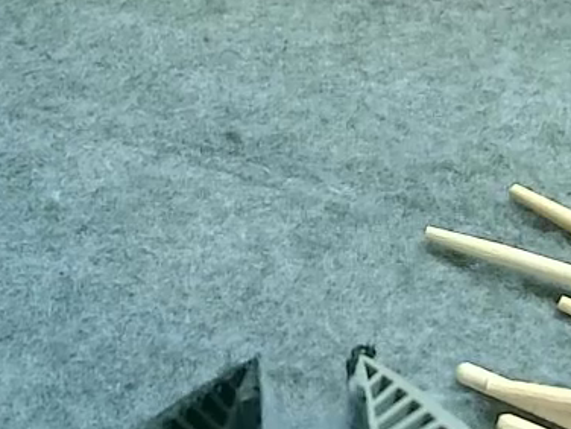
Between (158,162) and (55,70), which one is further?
(55,70)

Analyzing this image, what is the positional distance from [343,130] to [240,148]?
35 millimetres

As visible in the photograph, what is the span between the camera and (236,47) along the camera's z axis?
25.9 centimetres

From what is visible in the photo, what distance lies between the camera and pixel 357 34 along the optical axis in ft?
0.83

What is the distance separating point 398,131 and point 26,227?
125 millimetres

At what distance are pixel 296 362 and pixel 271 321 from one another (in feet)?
0.05

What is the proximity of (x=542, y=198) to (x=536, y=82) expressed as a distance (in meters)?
0.05

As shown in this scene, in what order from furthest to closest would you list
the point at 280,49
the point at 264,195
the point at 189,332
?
1. the point at 280,49
2. the point at 264,195
3. the point at 189,332

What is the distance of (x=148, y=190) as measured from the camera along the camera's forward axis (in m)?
0.23

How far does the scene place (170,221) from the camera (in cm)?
21.9

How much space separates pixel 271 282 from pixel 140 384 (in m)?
0.05

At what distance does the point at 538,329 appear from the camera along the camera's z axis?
0.598 feet

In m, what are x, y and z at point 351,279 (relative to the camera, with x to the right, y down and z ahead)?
(0.019, 0.019, 0.198)

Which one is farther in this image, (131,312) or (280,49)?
(280,49)

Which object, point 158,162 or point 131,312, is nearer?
point 131,312

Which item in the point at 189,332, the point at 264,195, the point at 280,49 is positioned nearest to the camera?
the point at 189,332

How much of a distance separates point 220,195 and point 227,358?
0.06 metres

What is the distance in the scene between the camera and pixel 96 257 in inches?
8.44

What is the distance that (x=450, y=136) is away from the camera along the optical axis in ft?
0.73

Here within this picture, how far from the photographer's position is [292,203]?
0.22 metres

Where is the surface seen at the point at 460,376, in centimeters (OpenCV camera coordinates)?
(4.6, 4.2, 17.5)

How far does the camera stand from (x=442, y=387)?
0.18 meters

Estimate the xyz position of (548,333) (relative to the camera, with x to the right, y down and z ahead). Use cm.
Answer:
(7.1, 3.2, 18.1)
